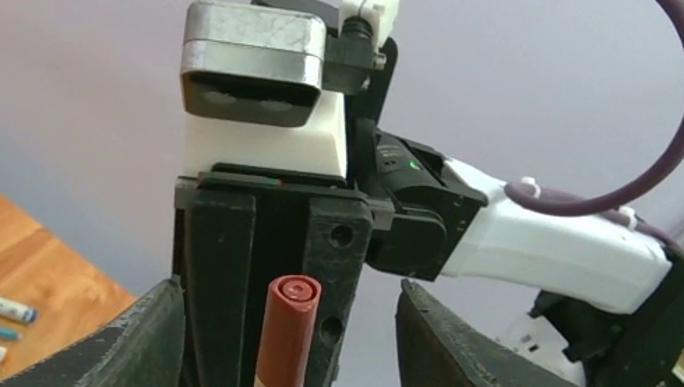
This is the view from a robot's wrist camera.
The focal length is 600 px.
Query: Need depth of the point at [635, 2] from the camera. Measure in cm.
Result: approx. 70.4 cm
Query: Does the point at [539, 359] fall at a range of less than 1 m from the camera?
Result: yes
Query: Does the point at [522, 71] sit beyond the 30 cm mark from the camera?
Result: yes
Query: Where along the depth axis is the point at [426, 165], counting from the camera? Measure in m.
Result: approx. 0.349 m
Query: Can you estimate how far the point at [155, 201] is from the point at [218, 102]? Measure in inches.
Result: approx. 22.6 in
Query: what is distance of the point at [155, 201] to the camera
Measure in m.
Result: approx. 0.730 m
